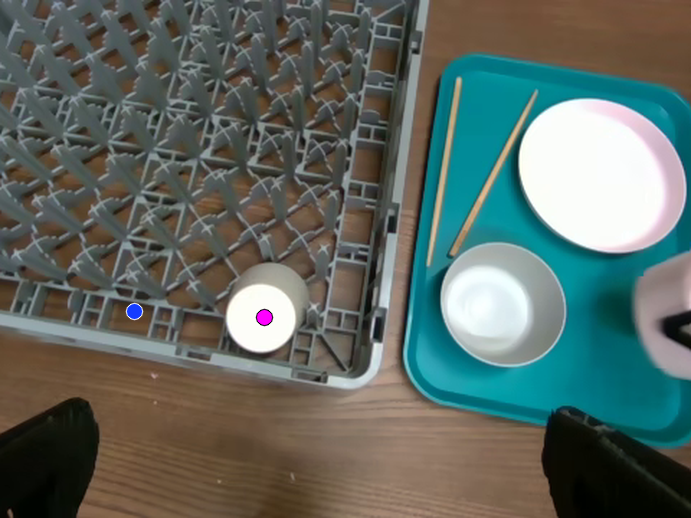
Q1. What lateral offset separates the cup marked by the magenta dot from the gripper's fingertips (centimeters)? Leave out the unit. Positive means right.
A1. -5

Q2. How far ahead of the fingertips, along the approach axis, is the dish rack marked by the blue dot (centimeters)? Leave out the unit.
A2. 33

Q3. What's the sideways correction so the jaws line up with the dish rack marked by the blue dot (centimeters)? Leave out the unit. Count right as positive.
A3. -19

